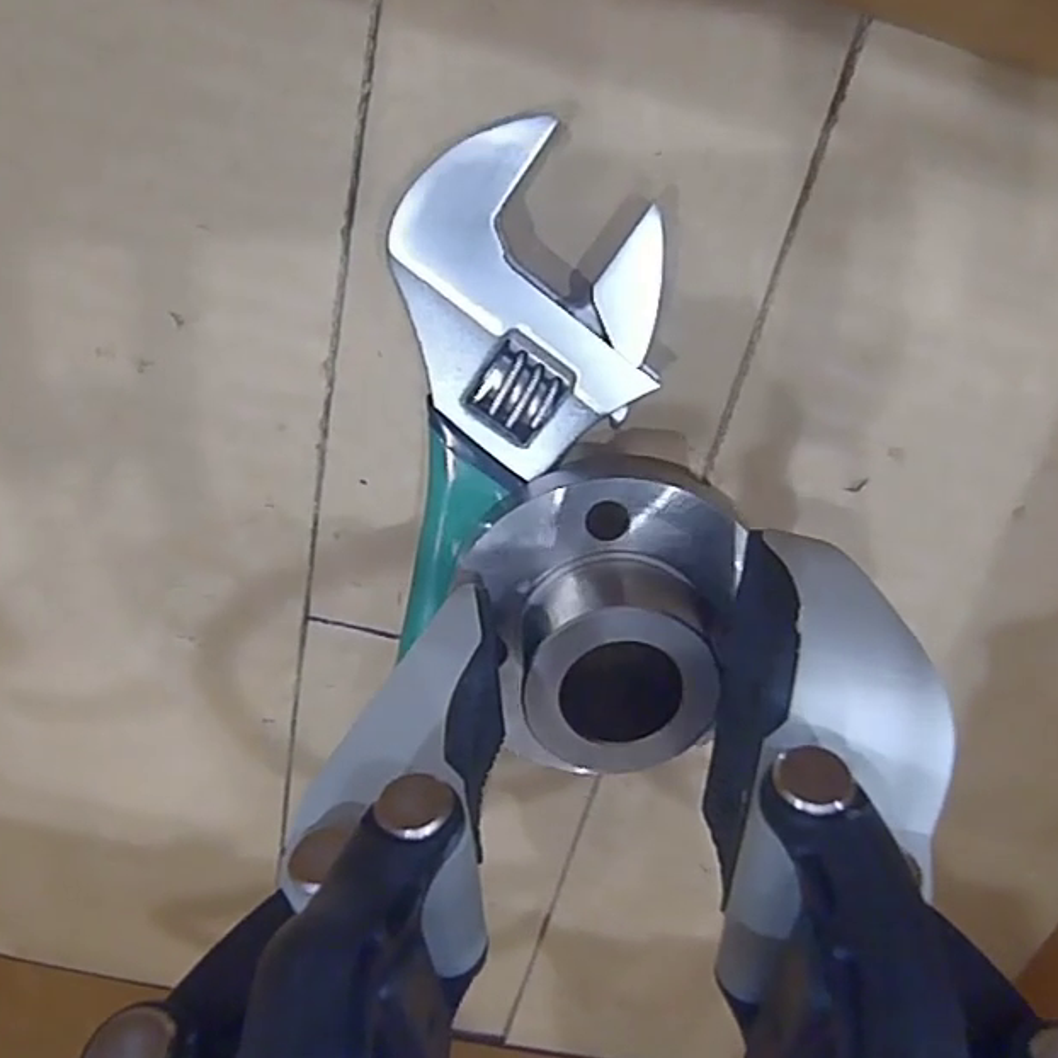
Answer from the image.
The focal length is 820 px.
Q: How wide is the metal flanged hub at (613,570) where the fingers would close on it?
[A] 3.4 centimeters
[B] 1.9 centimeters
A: [A] 3.4 centimeters
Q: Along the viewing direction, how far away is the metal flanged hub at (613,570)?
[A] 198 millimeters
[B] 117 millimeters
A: [B] 117 millimeters
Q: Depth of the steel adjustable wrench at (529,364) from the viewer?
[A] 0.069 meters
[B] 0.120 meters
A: [B] 0.120 meters
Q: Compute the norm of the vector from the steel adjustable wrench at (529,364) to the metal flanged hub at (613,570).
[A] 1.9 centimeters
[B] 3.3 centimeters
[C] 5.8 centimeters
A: [B] 3.3 centimeters
